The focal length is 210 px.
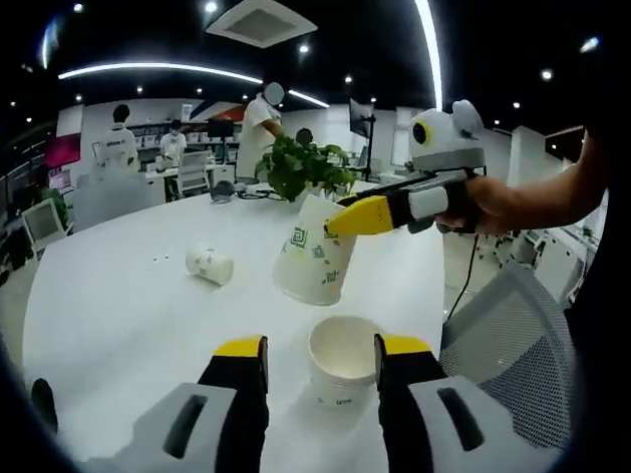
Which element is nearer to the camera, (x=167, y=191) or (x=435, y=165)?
(x=435, y=165)

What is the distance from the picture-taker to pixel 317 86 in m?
4.466

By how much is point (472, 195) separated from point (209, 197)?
3.769 feet

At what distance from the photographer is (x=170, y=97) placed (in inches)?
139.60

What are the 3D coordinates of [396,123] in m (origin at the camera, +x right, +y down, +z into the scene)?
(2.223, -3.108, 4.934)

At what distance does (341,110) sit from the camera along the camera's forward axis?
5318 mm

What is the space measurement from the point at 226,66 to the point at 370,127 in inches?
132.35

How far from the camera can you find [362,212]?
0.152 meters

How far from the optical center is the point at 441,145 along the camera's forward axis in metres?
0.161

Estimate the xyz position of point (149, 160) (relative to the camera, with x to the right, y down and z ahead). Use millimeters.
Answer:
(-3862, -1760, 3582)

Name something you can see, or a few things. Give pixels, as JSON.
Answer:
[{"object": "upright cup", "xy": [343, 356]}]

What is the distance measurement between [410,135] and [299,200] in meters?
0.696

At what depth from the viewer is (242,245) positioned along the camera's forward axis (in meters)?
0.555

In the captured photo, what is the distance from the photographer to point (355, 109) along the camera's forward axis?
1912 millimetres

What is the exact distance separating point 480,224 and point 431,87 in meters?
5.223

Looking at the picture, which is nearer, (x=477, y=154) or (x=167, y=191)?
(x=477, y=154)

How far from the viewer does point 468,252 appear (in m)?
2.570

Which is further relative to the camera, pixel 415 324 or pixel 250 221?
pixel 250 221
